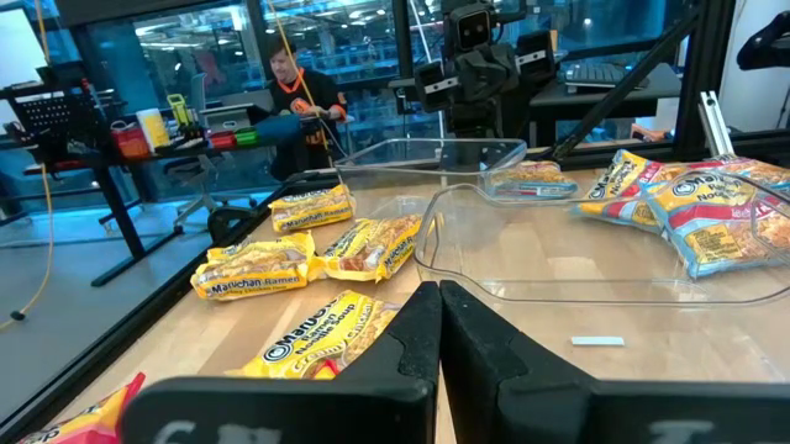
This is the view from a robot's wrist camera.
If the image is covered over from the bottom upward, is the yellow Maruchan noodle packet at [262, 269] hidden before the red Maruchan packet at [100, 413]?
No
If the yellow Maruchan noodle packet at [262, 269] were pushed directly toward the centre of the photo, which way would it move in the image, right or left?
Right
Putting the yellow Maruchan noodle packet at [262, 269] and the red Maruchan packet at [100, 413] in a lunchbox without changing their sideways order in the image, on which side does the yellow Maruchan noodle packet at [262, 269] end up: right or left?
Right
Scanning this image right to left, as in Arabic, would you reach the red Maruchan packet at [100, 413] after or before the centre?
After
